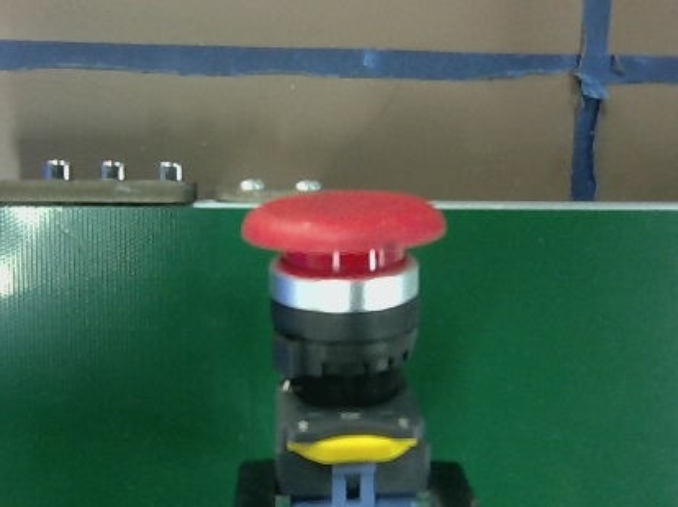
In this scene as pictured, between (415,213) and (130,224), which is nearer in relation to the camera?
(415,213)

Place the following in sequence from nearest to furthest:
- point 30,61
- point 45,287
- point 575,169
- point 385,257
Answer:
point 385,257, point 45,287, point 30,61, point 575,169

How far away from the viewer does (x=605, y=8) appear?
268 millimetres

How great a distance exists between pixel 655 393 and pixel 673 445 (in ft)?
0.05

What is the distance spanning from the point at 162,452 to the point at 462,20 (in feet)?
0.56

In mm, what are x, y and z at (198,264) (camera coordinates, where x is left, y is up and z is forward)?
(36, -3, 191)

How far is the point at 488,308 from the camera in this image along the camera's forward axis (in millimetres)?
203

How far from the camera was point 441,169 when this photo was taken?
0.27 m

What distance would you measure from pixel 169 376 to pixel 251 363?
0.02 m

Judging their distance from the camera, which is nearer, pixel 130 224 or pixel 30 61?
pixel 130 224

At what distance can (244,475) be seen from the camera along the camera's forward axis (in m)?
0.15

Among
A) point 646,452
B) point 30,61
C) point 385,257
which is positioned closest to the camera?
point 385,257

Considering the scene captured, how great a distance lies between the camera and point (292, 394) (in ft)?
0.51

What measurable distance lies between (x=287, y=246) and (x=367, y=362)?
0.090 feet

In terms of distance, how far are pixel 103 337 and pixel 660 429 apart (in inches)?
5.93

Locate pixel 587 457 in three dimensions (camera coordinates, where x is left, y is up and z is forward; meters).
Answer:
(-0.067, -0.055, 0.211)

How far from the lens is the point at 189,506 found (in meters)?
0.20

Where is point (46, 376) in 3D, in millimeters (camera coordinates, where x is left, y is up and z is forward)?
(74, -31, 189)

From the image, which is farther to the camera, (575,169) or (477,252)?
(575,169)

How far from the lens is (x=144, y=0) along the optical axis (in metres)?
0.25

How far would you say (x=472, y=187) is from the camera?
269 millimetres

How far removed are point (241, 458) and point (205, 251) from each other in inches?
2.19

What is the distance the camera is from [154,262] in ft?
0.62
